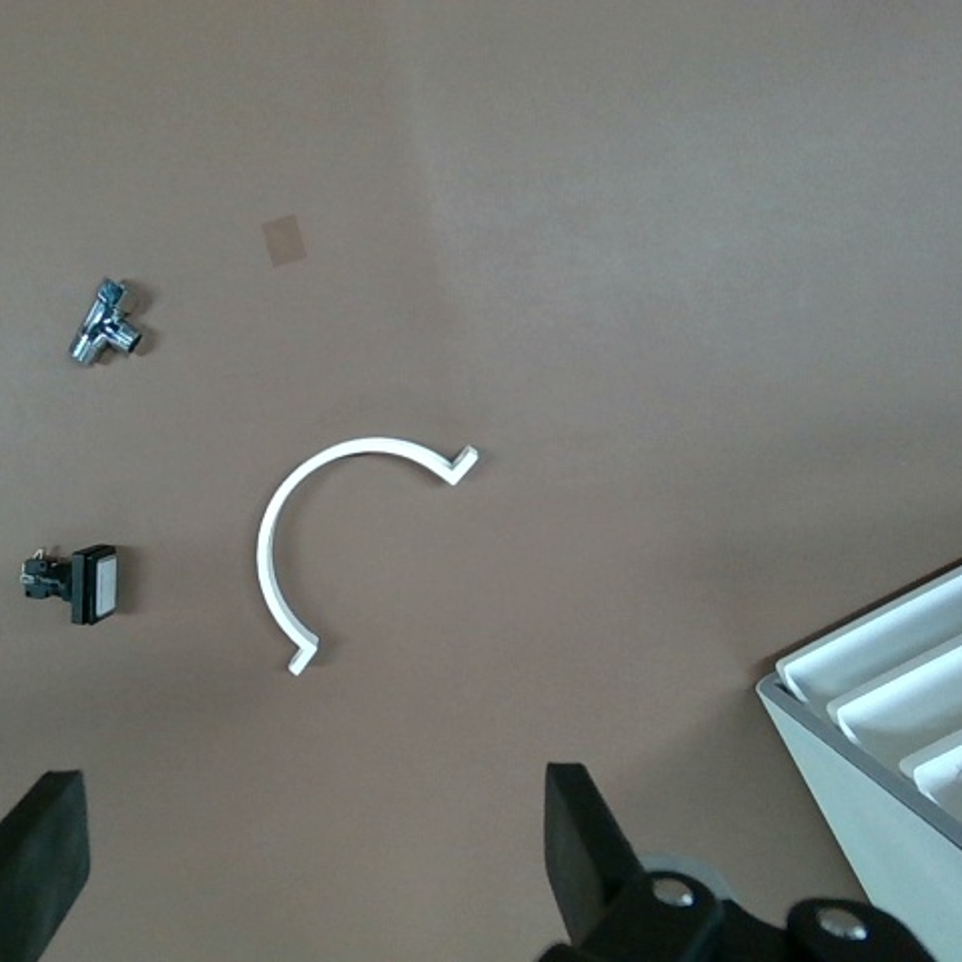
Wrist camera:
Query: In which lateral direction, left or right, does the curved white plastic clip at pixel (369,445) sit relative to the gripper?
Result: right
Query: How far is the curved white plastic clip at pixel (369,445) from me, looking through this camera, in metres?
Result: That's 0.528m.
Query: Up or down from the gripper's aim in the wrist cam: how far to the curved white plastic clip at pixel (369,445), in metres?
Result: Nudge it 0.060m up.
